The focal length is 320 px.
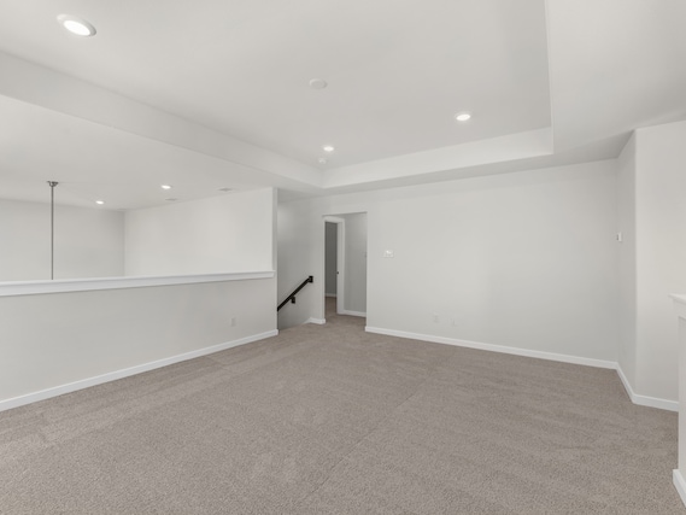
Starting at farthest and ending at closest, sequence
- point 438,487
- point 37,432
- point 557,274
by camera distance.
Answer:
point 557,274 > point 37,432 > point 438,487

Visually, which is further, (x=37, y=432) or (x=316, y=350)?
(x=316, y=350)

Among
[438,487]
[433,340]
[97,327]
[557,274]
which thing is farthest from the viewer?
[433,340]

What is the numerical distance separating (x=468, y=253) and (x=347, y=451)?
3358mm

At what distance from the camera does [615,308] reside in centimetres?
378

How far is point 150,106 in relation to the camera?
3.00 metres

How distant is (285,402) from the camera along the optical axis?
285 cm

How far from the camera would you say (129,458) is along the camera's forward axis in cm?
202

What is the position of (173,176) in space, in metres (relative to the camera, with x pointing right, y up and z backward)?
(-2.38, 1.13, -4.47)

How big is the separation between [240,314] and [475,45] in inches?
164

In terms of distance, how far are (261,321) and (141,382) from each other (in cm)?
197

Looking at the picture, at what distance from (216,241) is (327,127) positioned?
11.6 feet

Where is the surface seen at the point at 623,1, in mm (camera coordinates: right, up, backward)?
(1228, 1120, -1429)

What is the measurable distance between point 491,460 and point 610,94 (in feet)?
8.62

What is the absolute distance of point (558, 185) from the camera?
406 cm

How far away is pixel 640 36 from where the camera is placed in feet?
5.48

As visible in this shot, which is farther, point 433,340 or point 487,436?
point 433,340

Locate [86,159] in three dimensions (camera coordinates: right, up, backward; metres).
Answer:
(-2.96, 1.12, -3.66)

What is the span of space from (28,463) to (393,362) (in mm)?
3263

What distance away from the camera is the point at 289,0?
69.6 inches

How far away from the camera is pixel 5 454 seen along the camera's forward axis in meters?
2.06

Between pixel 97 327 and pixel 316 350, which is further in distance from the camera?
pixel 316 350

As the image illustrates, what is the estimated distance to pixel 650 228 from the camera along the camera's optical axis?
9.52 ft
